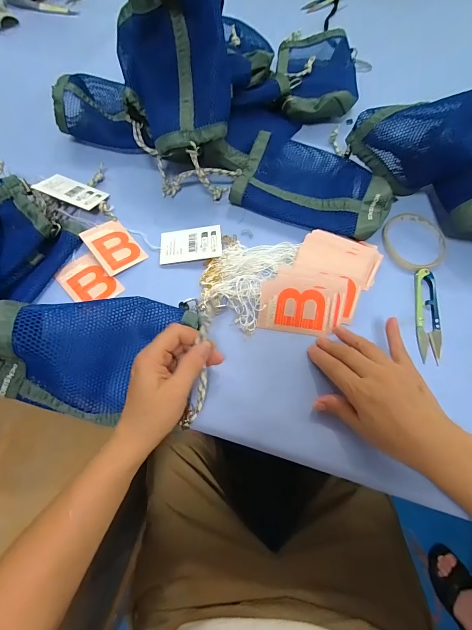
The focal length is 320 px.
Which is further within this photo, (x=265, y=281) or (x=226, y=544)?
(x=226, y=544)

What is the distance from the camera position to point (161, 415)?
0.282 metres

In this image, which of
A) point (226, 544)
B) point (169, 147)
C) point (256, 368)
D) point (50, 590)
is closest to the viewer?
point (50, 590)

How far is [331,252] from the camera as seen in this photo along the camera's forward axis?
1.301 feet

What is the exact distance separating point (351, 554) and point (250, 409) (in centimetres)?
25.1

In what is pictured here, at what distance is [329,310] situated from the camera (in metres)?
0.376

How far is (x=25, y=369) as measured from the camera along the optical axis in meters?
0.319

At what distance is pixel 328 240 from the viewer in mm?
408

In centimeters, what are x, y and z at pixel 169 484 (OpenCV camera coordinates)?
(-9.9, 25.3, 48.6)

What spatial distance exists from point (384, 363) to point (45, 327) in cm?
32.5

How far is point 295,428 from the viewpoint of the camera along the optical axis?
33.3 cm

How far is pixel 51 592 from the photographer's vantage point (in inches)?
9.90

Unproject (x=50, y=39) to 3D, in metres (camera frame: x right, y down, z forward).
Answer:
(-0.413, -0.613, 0.724)

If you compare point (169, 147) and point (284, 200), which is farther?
point (284, 200)

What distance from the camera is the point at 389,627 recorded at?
0.369 m

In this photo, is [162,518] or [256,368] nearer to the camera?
[256,368]

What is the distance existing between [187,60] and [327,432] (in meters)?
0.459

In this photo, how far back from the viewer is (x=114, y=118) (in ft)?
1.650

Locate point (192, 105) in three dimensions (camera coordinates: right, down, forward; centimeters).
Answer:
(-5.3, -25.4, 39.5)

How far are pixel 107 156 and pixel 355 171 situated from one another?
0.377 metres

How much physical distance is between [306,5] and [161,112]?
0.601 m

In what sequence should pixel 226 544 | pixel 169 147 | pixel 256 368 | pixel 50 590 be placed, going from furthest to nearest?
pixel 226 544
pixel 169 147
pixel 256 368
pixel 50 590

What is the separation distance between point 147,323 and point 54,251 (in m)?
0.170
